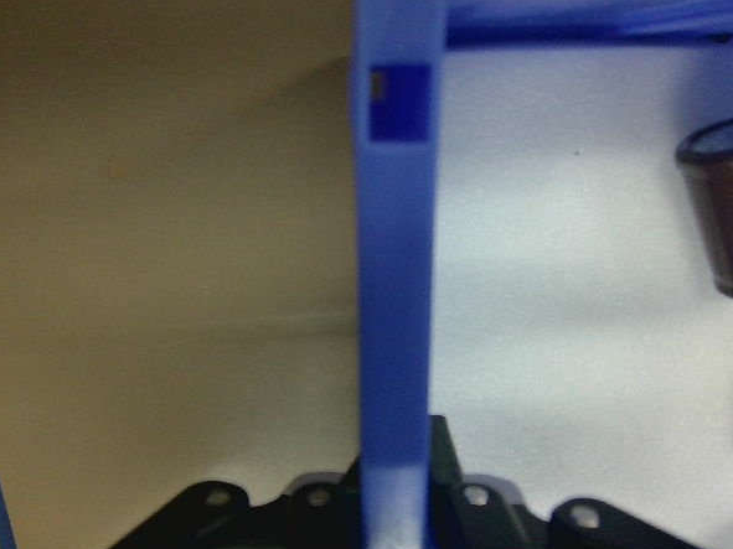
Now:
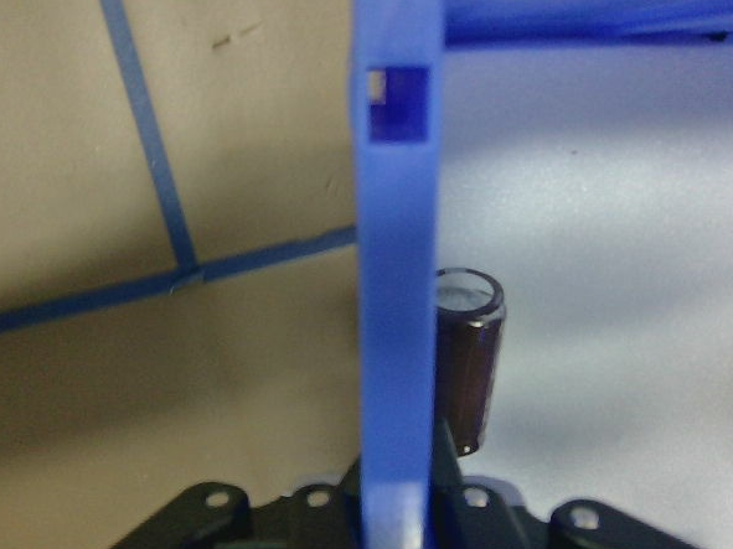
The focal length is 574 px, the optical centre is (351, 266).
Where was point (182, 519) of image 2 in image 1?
on the gripper
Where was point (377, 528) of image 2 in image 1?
moved
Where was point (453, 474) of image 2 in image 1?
on the gripper
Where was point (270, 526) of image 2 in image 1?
on the gripper
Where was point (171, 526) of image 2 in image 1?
on the gripper
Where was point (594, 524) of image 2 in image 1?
on the gripper
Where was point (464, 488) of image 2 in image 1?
on the gripper
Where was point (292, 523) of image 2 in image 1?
on the gripper
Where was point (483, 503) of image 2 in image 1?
on the gripper
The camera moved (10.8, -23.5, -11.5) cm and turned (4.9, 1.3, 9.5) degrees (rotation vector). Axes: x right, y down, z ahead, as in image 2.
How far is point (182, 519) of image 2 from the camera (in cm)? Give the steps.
Match in image 1: it moves with the camera, so can't triangulate
Depth ≈ 10.5 cm
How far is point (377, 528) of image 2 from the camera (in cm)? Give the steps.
Match in image 1: it moved, so can't triangulate
Depth ≈ 10.5 cm
